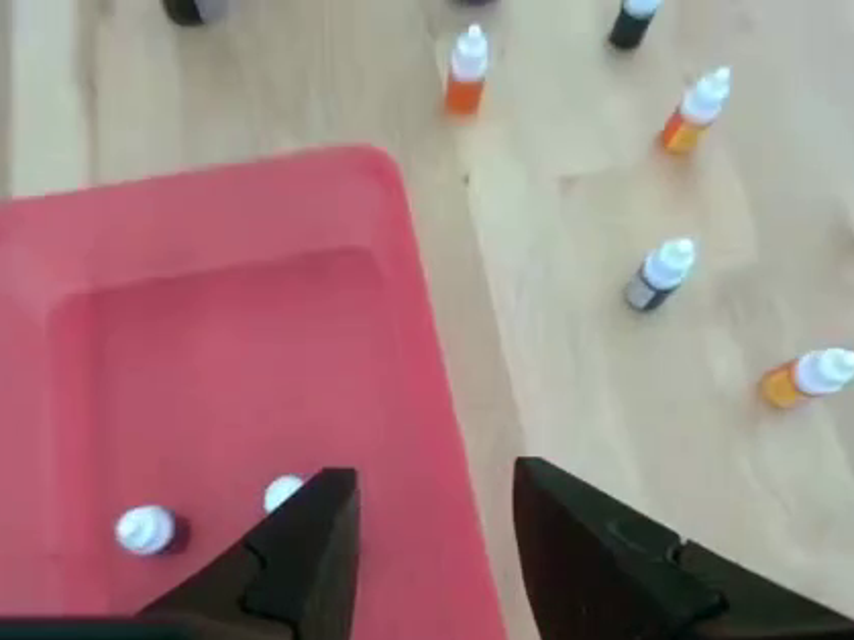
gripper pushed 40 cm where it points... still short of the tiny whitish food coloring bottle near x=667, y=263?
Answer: no
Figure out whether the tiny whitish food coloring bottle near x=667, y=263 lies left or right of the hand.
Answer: right
